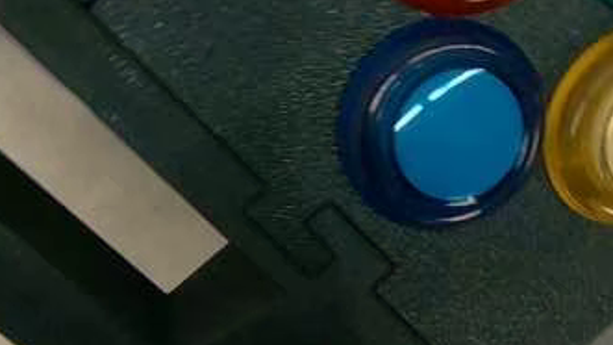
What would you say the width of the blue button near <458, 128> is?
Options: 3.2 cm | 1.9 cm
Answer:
1.9 cm
